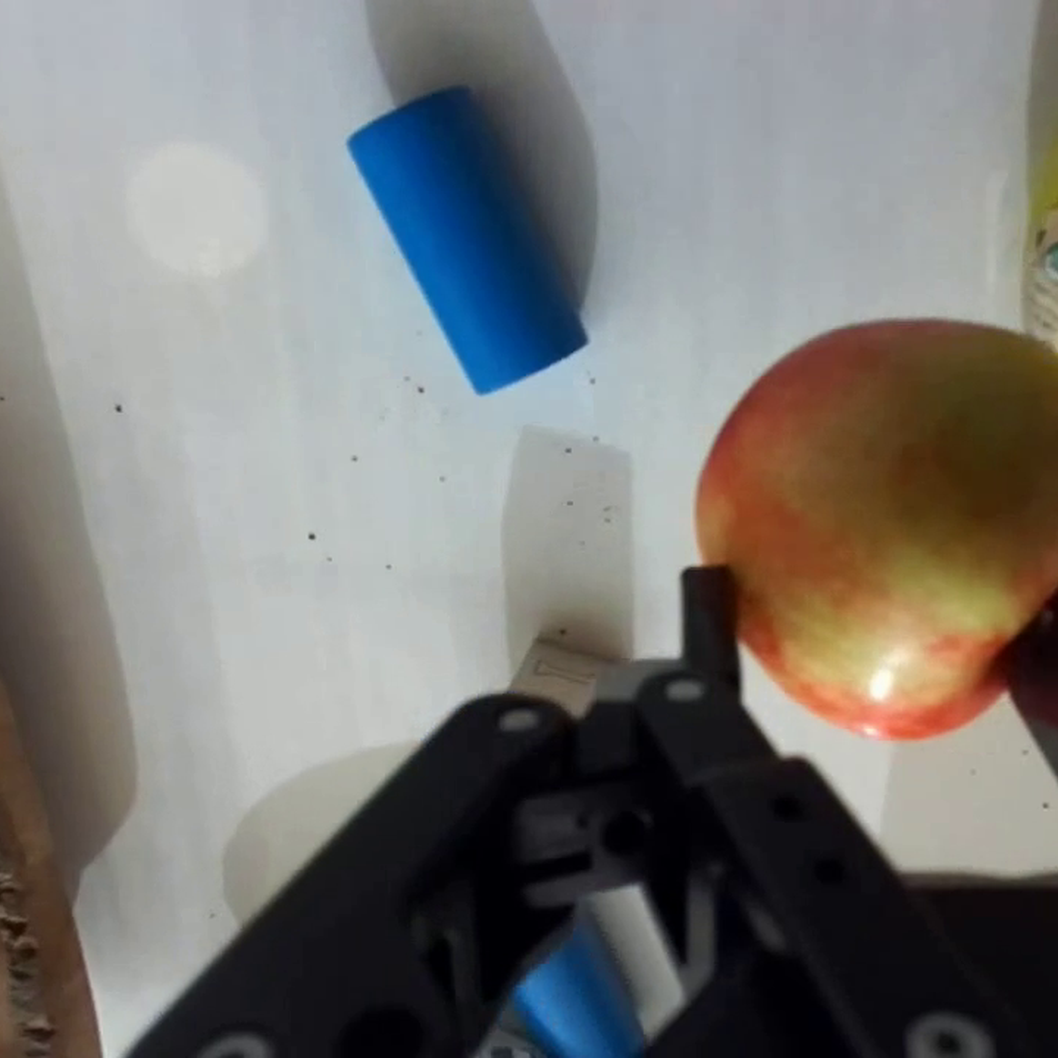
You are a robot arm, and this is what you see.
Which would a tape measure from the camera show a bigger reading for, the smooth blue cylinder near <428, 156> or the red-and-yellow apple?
The smooth blue cylinder
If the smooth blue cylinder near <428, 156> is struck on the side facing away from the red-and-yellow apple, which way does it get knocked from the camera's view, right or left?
Right
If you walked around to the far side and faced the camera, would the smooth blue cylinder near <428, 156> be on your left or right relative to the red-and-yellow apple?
Right
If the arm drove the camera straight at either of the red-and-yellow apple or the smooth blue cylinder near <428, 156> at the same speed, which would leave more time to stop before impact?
The smooth blue cylinder
